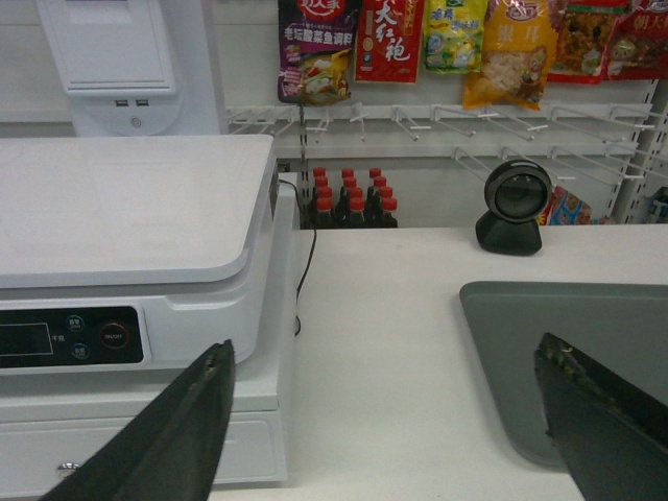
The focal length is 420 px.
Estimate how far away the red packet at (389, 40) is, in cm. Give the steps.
Physical size ≈ 14.0 cm
Edge pixels: (357, 38), (419, 42)
Apparent size = √((419 - 357)² + (42 - 38)²) = 62 px
Depth = focal length × physical size / apparent size = 420 × 14.0 / 62 = 94.8 cm
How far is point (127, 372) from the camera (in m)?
0.278
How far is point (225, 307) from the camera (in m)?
0.253
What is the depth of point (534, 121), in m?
1.084
